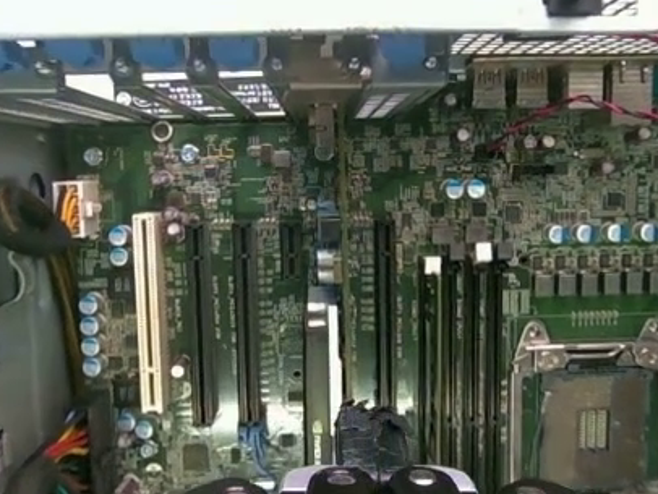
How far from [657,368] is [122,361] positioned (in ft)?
0.790

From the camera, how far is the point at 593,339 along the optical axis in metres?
0.288

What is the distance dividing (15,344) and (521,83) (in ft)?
0.736

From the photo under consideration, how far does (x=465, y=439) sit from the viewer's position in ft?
0.955

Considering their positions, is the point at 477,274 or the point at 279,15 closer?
the point at 279,15

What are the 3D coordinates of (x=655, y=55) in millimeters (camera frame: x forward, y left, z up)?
(239, -125, 73)

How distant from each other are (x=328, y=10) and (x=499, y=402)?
0.705 feet

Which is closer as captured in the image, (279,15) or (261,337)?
(279,15)

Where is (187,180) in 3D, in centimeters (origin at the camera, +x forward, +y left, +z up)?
(27.8, 6.2, 2.9)

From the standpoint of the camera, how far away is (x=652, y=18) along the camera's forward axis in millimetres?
128

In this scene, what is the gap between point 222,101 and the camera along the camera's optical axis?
0.687ft

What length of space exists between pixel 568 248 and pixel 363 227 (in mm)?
92

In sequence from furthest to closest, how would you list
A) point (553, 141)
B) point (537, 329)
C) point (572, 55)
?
point (537, 329) > point (553, 141) > point (572, 55)

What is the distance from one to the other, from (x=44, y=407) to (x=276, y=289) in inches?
4.21

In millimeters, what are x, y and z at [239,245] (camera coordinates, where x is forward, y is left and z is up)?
(280, 39, 1)

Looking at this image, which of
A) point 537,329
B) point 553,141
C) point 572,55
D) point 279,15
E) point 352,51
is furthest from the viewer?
point 537,329

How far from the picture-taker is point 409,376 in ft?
0.945

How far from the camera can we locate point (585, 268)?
0.285 m

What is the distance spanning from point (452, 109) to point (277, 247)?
0.097 m

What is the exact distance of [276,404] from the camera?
28.9 cm

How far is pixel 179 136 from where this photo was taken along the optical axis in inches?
10.87

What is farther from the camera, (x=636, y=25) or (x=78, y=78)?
(x=78, y=78)

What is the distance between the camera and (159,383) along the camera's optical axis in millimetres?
274
